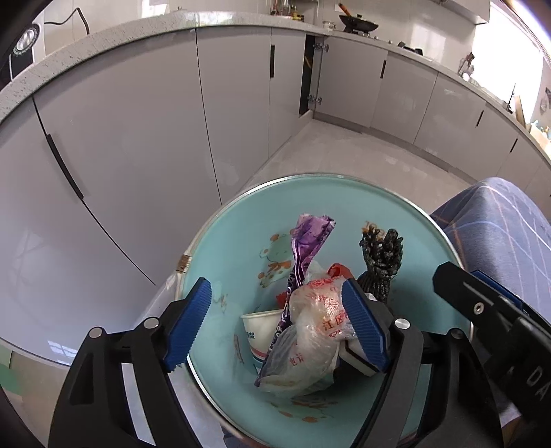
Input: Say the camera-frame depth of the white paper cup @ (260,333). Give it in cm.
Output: 20.5 cm
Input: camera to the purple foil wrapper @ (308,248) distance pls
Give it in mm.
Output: 203 mm
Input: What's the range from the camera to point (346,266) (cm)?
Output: 24.7 cm
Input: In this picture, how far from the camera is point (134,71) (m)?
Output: 0.254 m
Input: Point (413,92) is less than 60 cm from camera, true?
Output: no
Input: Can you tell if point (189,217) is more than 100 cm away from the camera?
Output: no
